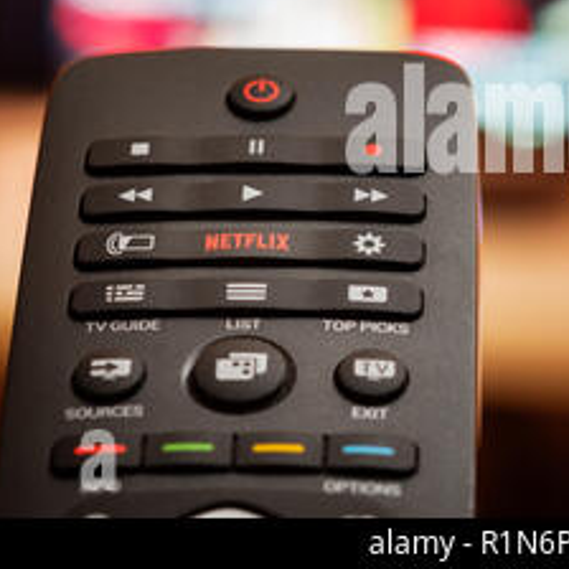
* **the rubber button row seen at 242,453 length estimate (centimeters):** 3.7
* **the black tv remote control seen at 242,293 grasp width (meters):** 0.055
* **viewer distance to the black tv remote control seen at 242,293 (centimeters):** 18.7
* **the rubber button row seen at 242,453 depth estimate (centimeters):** 18.0
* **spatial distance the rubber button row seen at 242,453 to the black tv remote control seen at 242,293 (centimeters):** 1.7
